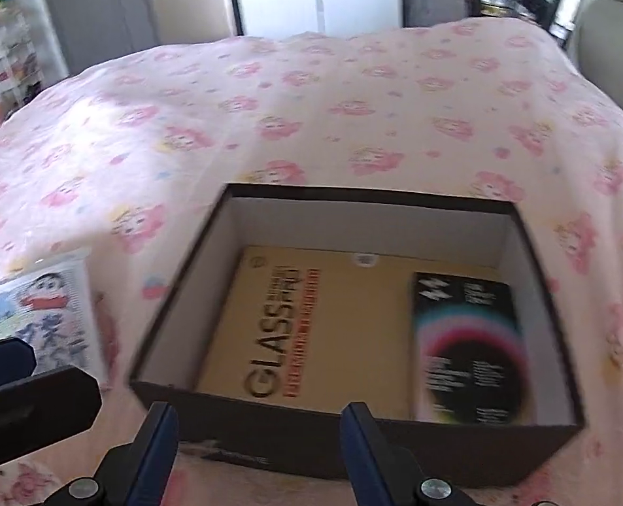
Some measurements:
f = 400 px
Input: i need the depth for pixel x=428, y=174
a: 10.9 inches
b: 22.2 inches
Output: b
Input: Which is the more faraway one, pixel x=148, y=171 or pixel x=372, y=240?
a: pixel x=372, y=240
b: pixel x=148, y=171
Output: b
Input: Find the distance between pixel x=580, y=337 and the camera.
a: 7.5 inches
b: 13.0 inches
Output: b
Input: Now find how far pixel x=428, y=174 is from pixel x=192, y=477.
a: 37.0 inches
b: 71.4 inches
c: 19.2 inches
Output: c
